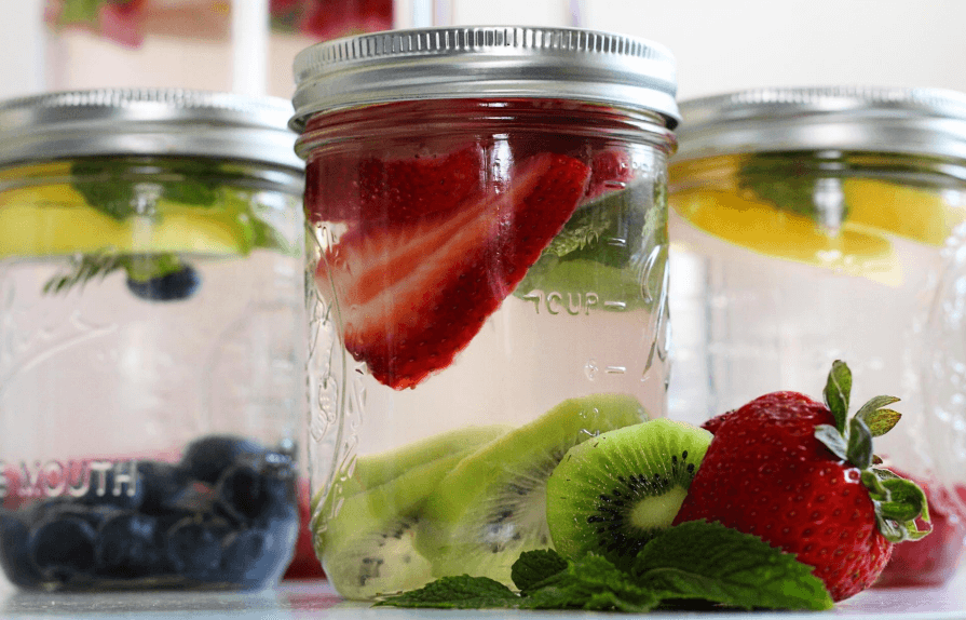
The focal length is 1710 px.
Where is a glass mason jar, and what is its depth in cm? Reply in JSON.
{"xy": [474, 282], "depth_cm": 38.1}
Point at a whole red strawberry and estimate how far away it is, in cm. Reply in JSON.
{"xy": [808, 483], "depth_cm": 35.1}
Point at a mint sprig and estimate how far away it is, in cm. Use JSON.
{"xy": [645, 582], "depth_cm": 35.8}
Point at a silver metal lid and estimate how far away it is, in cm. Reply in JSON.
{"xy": [486, 68], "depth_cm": 38.2}
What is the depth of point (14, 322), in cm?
46.9
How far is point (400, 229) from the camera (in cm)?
38.4
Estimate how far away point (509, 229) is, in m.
0.380
